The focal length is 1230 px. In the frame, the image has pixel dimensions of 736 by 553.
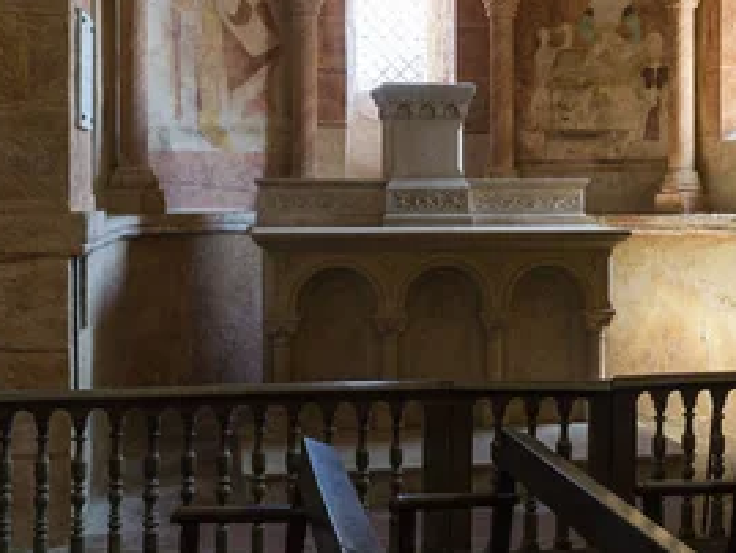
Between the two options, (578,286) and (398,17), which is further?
(398,17)

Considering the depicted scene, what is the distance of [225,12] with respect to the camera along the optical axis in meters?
10.3

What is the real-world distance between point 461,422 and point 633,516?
1832 millimetres

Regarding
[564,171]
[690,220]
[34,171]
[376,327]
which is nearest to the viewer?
[34,171]

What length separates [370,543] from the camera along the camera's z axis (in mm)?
2819

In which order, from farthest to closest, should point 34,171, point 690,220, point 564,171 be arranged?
1. point 564,171
2. point 690,220
3. point 34,171

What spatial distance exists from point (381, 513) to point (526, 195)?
250 centimetres

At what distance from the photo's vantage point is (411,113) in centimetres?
780

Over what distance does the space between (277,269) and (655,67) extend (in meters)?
4.25

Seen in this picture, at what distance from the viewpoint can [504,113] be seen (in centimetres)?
1038

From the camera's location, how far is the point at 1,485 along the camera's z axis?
4632mm

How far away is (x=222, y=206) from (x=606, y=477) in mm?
5997

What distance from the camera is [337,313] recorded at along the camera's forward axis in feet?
24.7

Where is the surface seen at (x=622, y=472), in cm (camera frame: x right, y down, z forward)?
(98, 75, 470)

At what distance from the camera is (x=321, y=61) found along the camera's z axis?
10627 mm

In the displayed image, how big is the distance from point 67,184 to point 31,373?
83 centimetres

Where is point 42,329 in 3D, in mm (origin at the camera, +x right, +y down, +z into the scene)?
(-1395, 222, 5576)

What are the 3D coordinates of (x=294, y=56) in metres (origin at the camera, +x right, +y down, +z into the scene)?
(-0.62, -1.85, 10.39)

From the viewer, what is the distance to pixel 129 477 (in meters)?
7.45

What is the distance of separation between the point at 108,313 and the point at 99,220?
133 centimetres

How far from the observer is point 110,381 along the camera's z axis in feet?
26.0

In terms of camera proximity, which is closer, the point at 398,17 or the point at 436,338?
the point at 436,338

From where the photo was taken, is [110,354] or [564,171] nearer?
[110,354]
